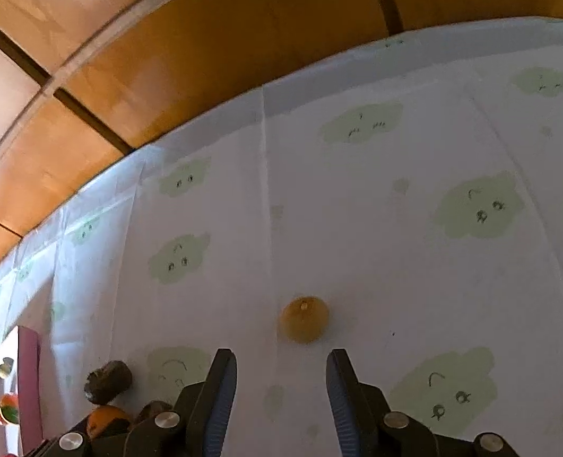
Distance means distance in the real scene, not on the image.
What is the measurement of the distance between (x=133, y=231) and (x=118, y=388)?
6.51 inches

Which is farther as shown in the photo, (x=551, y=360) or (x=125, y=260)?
(x=125, y=260)

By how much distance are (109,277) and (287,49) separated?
310mm

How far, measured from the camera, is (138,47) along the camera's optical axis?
0.302m

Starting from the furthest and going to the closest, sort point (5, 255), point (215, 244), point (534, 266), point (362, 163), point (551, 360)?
point (5, 255) → point (215, 244) → point (362, 163) → point (534, 266) → point (551, 360)

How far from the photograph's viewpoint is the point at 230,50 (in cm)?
32.3

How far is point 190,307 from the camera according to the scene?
23.6 cm

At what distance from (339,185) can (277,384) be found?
142mm

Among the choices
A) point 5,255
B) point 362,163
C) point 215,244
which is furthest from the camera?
point 5,255

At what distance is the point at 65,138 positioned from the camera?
1.259ft

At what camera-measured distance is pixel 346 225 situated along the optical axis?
215mm

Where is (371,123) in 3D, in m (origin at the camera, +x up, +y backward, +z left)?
(0.087, -0.251, -0.072)

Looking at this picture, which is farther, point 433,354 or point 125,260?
point 125,260

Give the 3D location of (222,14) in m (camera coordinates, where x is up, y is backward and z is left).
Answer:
(0.227, -0.285, 0.060)

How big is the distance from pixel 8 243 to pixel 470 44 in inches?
34.91

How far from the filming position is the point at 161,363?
221mm

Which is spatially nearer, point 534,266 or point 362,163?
point 534,266

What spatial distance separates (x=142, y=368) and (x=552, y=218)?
12.42 inches

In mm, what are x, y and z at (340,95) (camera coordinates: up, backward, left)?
(126, -284, -55)

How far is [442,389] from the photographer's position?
13.9 centimetres

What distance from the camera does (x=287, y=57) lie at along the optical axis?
0.335 m

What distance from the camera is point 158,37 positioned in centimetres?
29.7

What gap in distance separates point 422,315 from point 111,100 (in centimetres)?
40.9
